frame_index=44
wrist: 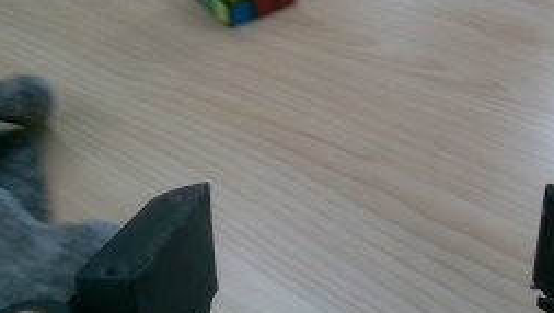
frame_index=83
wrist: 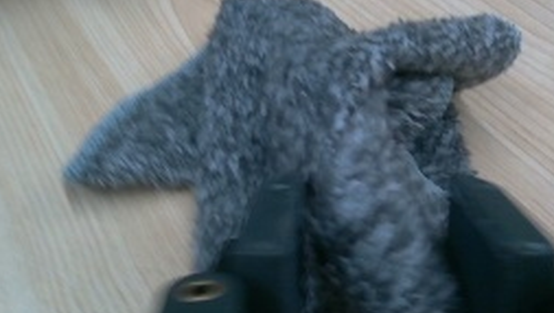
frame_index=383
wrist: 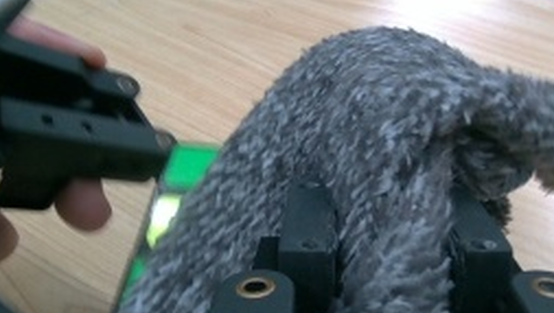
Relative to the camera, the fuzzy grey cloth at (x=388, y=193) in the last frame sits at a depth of 8 cm.
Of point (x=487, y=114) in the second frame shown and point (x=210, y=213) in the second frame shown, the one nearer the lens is point (x=210, y=213) in the second frame shown.
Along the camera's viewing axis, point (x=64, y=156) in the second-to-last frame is 18 cm out.
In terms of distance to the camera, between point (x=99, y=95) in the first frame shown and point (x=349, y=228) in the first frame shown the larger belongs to point (x=99, y=95) in the first frame shown.
